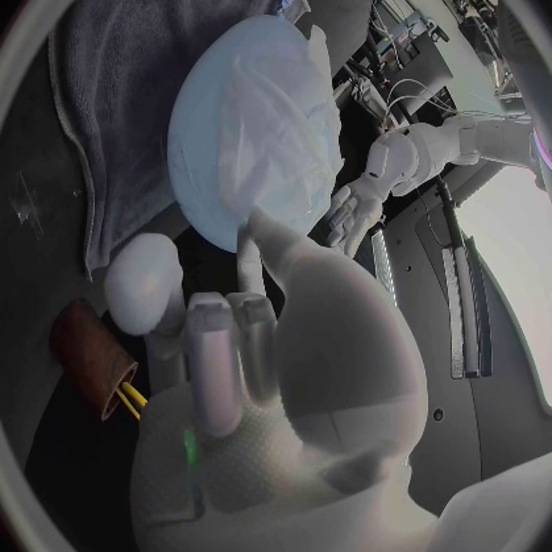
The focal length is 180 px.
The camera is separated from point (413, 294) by 1.735 meters.
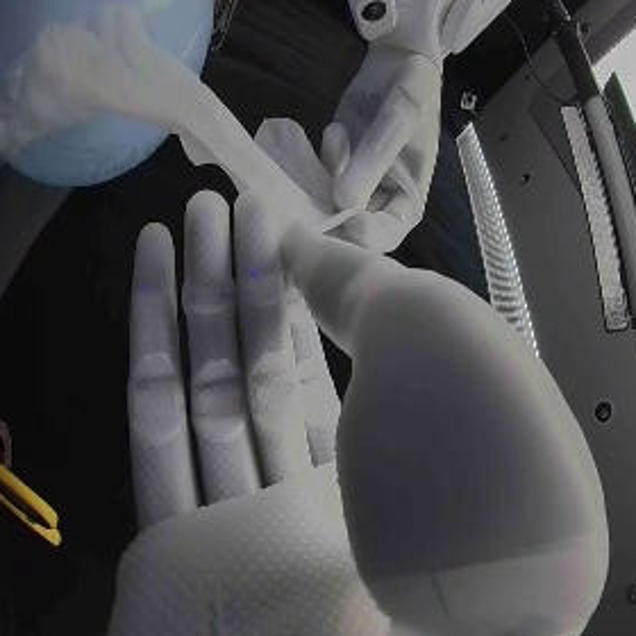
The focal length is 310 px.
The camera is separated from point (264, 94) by 1.168 meters.
